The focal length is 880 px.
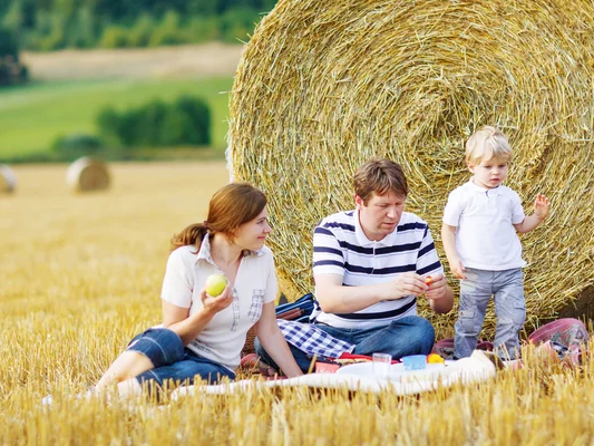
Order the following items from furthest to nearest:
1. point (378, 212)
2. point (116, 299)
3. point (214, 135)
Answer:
point (214, 135) → point (116, 299) → point (378, 212)

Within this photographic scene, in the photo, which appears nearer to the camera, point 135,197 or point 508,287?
point 508,287

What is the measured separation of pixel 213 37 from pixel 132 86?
18.0 ft

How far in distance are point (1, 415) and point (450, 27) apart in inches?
130

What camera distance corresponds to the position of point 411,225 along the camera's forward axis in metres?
4.48

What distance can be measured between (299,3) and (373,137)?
0.92m

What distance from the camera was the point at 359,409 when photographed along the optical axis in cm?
320

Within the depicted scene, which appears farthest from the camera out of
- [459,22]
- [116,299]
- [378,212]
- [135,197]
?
[135,197]

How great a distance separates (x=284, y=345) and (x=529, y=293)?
153 centimetres

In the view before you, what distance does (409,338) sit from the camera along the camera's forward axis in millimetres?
4335

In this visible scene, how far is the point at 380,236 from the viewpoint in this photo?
14.5 ft

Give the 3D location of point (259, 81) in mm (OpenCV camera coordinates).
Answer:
(-228, -848, 5288)

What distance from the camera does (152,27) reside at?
172ft

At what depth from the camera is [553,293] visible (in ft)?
16.1

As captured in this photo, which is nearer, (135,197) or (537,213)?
(537,213)

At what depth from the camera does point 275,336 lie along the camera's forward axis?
14.2 feet

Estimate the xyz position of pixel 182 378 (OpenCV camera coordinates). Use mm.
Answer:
(-510, 691, 3911)

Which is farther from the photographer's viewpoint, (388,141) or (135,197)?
(135,197)

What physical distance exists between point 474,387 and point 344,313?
3.60 ft

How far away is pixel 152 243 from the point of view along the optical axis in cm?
1103

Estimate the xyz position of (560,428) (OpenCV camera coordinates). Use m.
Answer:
(0.88, 0.69, 2.92)

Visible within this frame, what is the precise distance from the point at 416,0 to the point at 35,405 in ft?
10.5

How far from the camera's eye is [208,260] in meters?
4.10
